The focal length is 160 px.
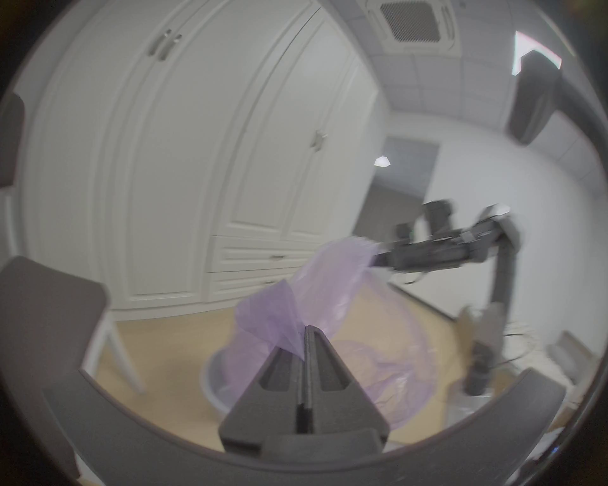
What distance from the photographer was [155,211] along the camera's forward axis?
43.5 centimetres

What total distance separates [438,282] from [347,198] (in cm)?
178.9

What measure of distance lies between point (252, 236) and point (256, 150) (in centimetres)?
39.3

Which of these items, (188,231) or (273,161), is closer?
(188,231)

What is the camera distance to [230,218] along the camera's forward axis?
66.3 cm

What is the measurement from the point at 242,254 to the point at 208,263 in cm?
17.0

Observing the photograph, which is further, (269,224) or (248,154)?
(269,224)

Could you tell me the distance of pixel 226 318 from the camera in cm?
78.9

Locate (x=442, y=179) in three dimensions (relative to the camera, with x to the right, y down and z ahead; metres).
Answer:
(1.957, -0.908, 1.801)

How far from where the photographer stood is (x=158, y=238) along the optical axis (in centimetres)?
47.6

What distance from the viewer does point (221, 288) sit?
2.549 feet

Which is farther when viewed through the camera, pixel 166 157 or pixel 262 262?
pixel 262 262

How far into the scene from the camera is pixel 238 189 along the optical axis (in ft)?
2.075

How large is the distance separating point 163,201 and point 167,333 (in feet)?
1.848

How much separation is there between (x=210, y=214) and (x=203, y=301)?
1.463ft

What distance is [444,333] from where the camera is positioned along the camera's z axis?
1334 mm

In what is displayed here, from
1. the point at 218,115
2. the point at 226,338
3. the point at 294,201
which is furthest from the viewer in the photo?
the point at 294,201

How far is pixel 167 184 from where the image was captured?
43.1 centimetres

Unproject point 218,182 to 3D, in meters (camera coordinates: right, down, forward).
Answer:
(-0.326, -0.236, 0.560)

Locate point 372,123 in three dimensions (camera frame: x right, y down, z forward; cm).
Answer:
(102.1, -180.3, 200.7)

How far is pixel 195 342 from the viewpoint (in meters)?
0.572

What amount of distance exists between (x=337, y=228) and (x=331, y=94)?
194.3 cm

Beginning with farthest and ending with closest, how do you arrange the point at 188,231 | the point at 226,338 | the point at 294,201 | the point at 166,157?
the point at 294,201 > the point at 226,338 > the point at 188,231 > the point at 166,157
